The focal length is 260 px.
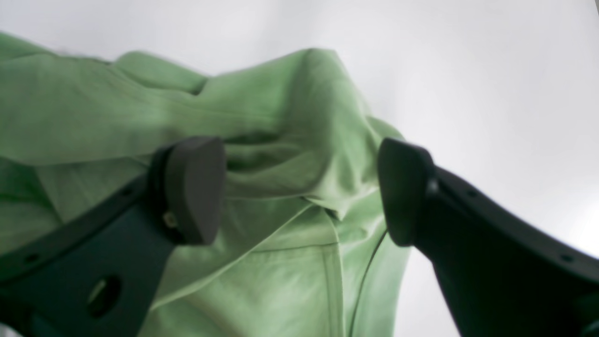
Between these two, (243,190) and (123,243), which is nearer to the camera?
(123,243)

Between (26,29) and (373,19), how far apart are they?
24.2 cm

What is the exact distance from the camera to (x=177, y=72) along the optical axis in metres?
0.18

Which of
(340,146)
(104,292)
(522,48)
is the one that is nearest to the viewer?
(104,292)

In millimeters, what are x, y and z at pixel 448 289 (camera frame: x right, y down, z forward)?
(41, 34, 71)

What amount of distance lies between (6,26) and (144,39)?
80mm

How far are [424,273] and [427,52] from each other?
0.19 meters

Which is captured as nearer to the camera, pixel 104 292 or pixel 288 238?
pixel 104 292

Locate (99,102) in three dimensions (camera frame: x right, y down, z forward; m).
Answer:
(-0.122, -0.041, 0.155)

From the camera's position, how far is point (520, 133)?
0.25 m

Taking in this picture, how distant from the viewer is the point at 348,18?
207mm

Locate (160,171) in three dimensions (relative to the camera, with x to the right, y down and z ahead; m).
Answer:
(-0.039, 0.001, 0.071)

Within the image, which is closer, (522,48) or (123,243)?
(123,243)

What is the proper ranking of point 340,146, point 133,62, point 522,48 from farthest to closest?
point 522,48, point 133,62, point 340,146

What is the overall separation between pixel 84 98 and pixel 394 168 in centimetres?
18.1

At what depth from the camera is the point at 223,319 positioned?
0.17m

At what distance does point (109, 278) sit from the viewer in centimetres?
6.1

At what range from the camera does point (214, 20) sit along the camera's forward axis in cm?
18.3

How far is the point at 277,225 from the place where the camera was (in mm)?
172

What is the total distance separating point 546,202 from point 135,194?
354 millimetres

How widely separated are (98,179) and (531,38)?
37.9 cm

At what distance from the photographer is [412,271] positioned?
8.58 inches

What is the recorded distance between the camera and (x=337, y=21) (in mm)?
205
